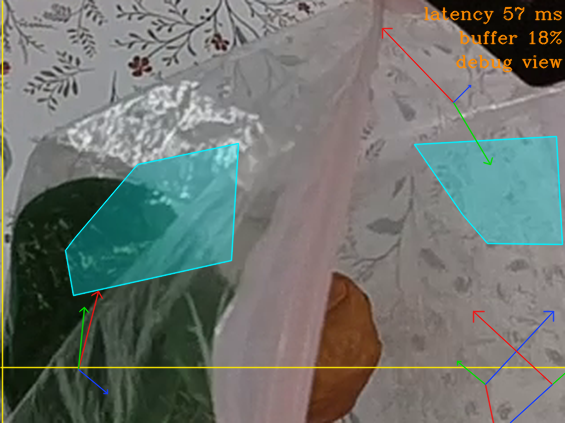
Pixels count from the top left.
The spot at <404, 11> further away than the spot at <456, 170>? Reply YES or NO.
NO

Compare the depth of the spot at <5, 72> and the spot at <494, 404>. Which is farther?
the spot at <494, 404>

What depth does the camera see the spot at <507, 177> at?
approx. 59.2 centimeters

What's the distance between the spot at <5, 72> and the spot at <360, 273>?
approx. 30.4 centimeters

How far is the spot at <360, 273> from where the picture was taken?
approx. 46.6 centimeters

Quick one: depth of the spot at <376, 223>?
approx. 49.1 centimeters

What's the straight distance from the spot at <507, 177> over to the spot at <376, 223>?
approx. 18.8 centimeters

